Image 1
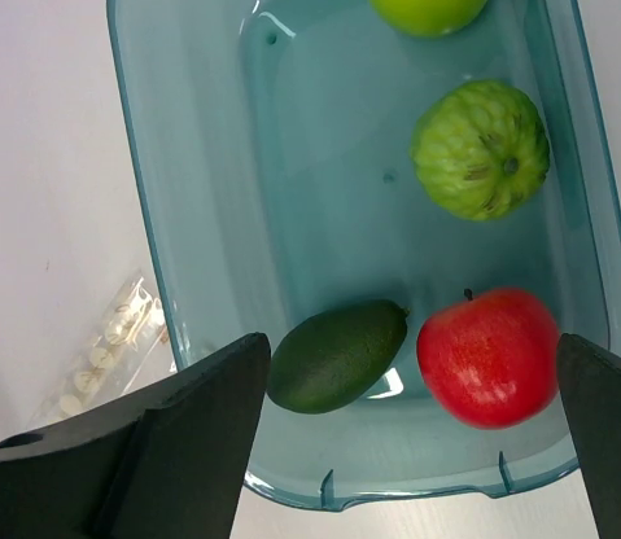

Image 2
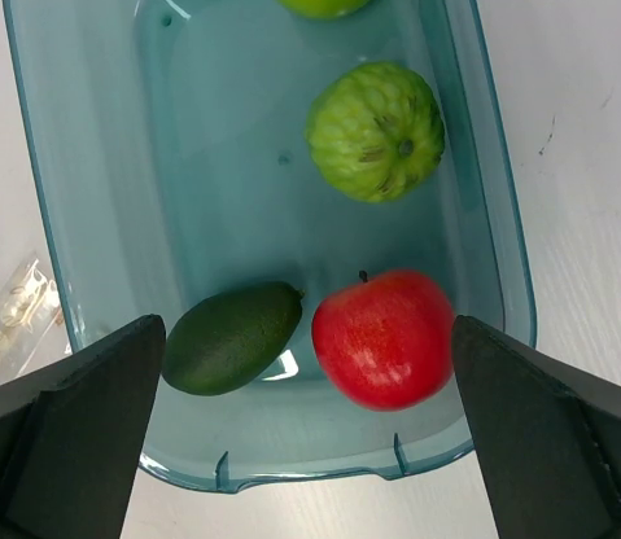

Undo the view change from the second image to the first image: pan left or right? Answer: right
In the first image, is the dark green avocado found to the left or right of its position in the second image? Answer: right
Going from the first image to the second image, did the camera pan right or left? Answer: right
